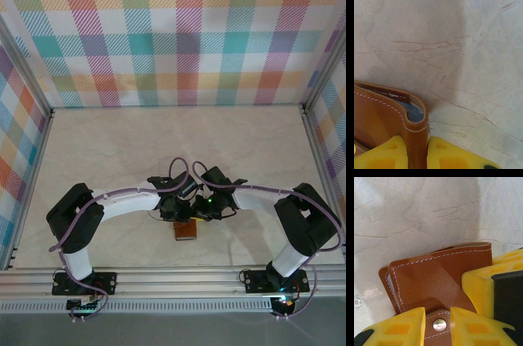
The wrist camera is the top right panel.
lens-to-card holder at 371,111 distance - 0.098 metres.
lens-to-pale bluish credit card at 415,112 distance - 0.082 metres.
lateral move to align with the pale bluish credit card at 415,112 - 0.001 metres left.
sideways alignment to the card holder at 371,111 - 0.025 metres left.
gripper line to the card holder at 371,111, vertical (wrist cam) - 0.014 metres up.
